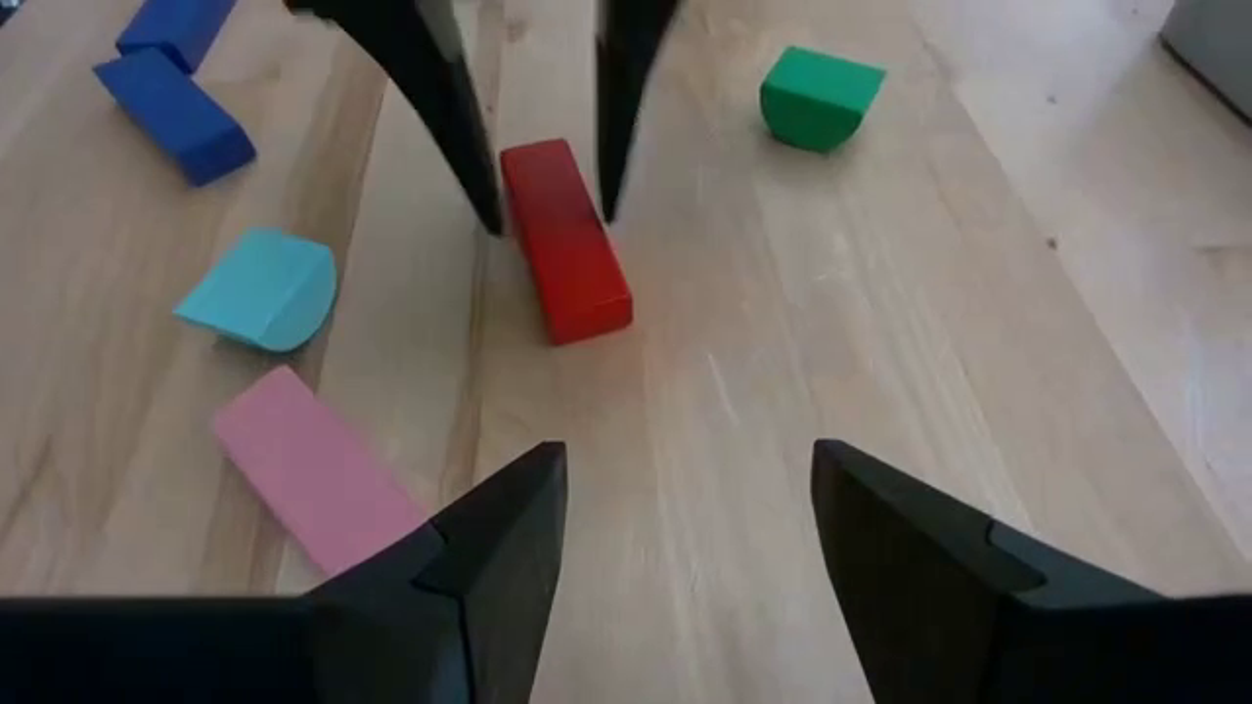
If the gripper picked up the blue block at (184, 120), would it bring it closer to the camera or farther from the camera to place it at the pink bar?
closer
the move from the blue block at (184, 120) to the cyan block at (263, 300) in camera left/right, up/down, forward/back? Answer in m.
right 0.059; down 0.069; back 0.051
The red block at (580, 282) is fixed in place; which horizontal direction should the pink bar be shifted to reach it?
right
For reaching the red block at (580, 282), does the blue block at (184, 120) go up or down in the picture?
down
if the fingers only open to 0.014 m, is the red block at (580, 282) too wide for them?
yes
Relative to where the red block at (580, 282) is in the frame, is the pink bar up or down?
down
